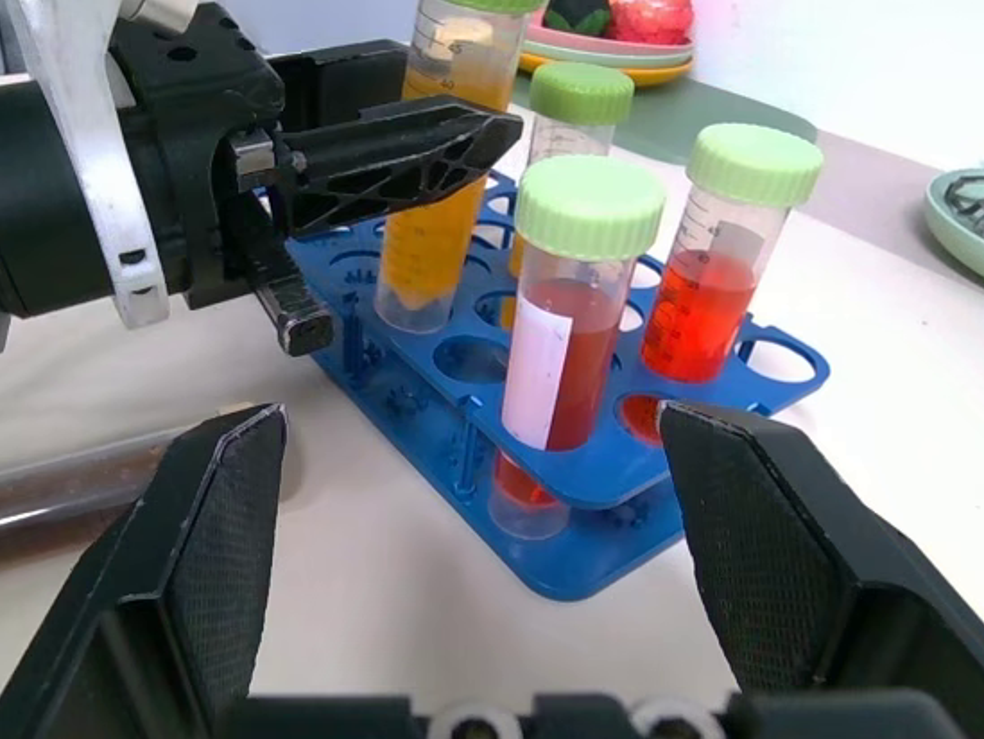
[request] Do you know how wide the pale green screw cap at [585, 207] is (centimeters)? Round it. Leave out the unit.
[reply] 3
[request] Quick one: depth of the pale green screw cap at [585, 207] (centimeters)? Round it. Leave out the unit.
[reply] 15
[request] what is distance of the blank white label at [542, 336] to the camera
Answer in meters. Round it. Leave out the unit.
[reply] 0.17
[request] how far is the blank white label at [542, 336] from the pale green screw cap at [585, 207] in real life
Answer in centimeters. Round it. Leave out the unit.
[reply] 3
